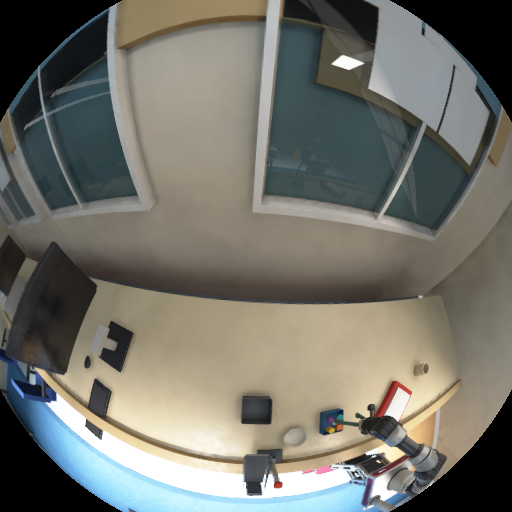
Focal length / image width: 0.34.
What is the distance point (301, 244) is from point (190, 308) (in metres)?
0.838

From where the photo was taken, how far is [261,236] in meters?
1.136

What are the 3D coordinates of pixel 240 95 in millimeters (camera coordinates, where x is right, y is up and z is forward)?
(-61, 637, 480)

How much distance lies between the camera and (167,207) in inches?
37.48

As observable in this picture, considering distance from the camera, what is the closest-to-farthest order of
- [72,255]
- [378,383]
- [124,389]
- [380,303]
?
[124,389] < [378,383] < [380,303] < [72,255]

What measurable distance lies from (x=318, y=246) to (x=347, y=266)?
427 millimetres

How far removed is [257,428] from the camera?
56.3 cm

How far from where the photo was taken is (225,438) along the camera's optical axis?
51.3 cm

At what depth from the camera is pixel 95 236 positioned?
45.86 inches

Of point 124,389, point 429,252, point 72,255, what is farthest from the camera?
point 72,255

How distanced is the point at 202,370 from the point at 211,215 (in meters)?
0.882

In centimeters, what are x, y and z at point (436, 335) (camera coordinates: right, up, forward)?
(157.7, -69.5, 80.5)

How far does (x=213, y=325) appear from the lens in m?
0.903

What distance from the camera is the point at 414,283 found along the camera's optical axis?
1647mm

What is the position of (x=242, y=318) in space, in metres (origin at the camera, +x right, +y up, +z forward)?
(-0.077, -0.355, 0.942)

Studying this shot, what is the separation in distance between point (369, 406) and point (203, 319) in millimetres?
928

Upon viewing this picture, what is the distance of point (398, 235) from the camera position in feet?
3.361

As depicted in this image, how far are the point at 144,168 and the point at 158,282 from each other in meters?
1.417

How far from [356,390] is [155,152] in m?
1.687

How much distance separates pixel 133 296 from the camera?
0.949m

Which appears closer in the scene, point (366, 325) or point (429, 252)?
point (366, 325)

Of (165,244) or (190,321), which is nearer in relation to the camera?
(190,321)

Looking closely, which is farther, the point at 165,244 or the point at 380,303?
the point at 165,244
